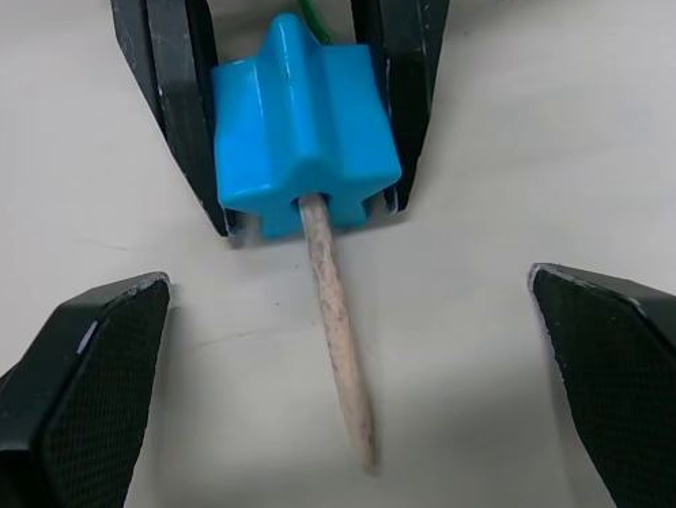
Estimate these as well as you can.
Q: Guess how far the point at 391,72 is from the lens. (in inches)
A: I'd say 3.9 in.
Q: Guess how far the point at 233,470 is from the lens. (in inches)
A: I'd say 3.6 in.
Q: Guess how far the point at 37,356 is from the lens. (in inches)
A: I'd say 2.5 in.
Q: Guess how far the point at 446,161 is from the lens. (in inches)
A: I'd say 4.6 in.
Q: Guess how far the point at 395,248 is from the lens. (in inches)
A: I'd say 4.3 in.
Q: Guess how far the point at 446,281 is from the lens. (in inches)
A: I'd say 4.2 in.
